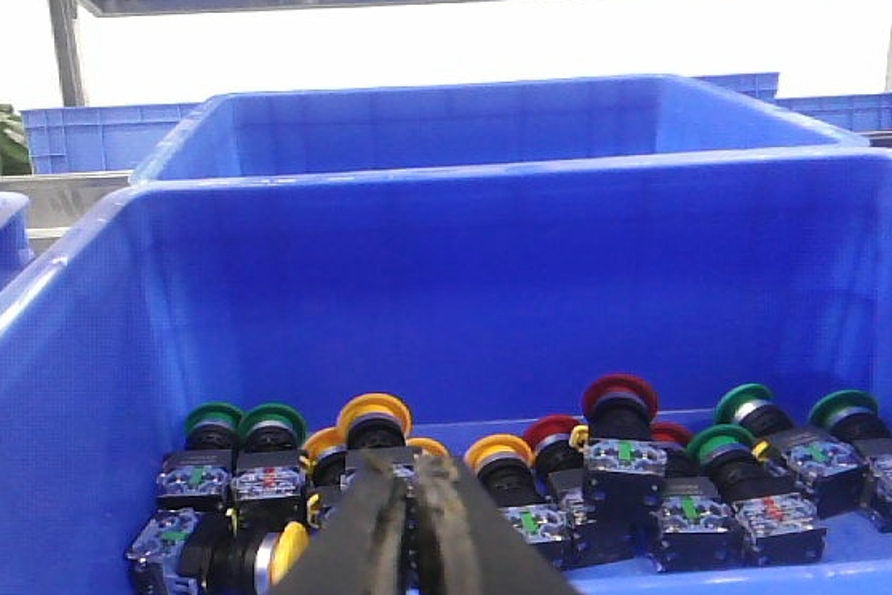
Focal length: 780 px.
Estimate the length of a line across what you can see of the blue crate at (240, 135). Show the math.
Real span: about 42.6 cm
Opposite edges: (163, 139), (775, 111)
Apparent span = sqrt((775 - 163)^2 + (139 - 111)^2) = 613 px
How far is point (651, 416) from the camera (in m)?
0.413
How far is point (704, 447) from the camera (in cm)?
41.7
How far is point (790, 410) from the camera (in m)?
0.489
